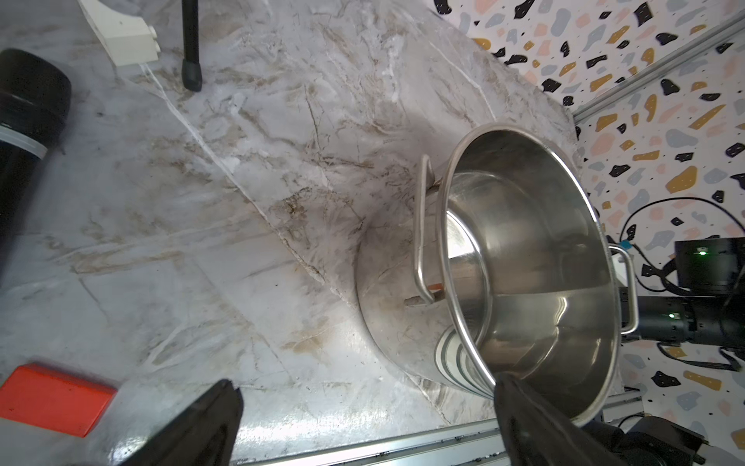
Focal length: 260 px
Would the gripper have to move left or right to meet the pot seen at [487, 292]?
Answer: right
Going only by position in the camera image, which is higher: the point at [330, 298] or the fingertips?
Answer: the point at [330, 298]
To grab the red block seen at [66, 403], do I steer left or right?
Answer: left
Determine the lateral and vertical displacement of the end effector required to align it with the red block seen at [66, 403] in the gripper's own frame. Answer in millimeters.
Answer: 221 mm left; 95 mm down
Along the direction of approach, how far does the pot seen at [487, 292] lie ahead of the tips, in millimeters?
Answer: approx. 272 mm
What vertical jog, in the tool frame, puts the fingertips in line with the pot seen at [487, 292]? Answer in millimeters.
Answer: 164 mm down
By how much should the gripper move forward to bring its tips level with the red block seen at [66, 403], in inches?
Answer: approx. 2.3 in
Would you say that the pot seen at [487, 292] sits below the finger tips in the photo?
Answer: no
